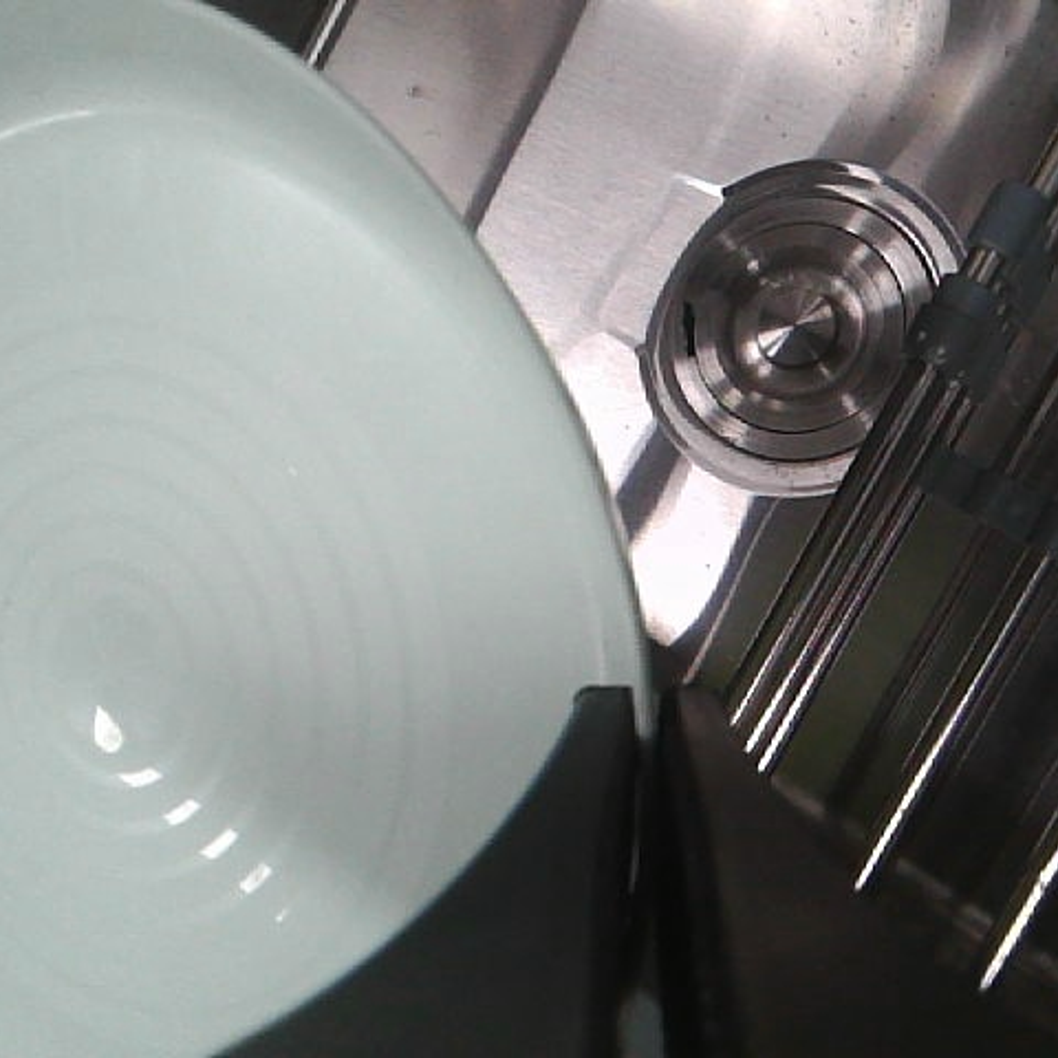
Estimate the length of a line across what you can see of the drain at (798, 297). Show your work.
True size ≈ 13.3 cm
Endpoints: (706, 469), (867, 170)
Size in the image = √((867 − 706)² + (469 − 170)²) = 340 px
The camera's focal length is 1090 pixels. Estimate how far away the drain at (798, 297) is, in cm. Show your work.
Depth = focal length × true size ÷ size in the image = 1090 × 13.3 ÷ 340 = 42.6 cm
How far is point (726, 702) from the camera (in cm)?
24.8
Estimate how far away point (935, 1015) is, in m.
0.063
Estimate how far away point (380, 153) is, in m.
0.119
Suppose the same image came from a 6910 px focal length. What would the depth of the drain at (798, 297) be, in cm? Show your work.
Depth = focal length × true size ÷ size in the image = 6910 × 13.3 ÷ 340 = 270.3 cm
